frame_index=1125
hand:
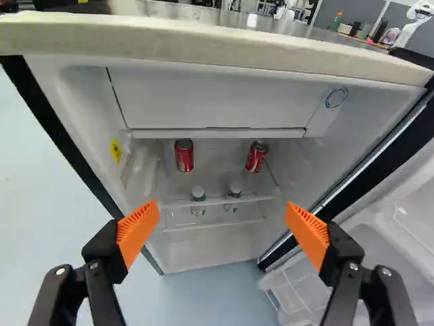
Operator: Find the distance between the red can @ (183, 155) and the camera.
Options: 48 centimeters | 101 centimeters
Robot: 48 centimeters
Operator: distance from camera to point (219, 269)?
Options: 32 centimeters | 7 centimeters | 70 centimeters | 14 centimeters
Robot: 70 centimeters
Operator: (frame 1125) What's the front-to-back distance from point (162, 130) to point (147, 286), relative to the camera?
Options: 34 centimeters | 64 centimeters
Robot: 34 centimeters
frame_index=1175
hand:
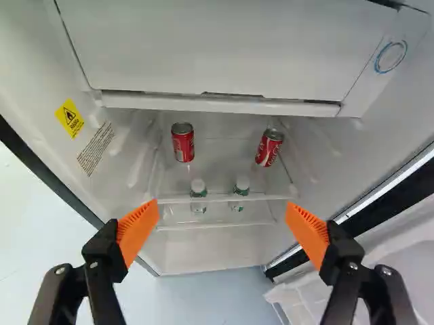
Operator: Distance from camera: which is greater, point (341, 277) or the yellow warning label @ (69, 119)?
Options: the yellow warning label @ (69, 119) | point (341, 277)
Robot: the yellow warning label @ (69, 119)
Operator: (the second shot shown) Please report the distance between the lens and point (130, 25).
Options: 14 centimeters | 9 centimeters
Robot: 14 centimeters
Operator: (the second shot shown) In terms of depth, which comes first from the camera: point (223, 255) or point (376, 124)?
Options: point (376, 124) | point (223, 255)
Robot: point (376, 124)
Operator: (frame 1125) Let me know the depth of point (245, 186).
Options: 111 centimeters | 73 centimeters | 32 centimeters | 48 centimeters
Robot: 73 centimeters
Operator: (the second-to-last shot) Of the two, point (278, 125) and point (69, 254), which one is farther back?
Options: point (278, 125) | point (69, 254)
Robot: point (69, 254)
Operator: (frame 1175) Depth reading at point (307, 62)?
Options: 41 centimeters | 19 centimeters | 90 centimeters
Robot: 19 centimeters
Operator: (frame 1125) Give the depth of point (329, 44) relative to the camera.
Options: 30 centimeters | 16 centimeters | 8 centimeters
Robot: 16 centimeters
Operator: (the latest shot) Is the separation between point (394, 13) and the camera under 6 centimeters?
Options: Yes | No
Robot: No
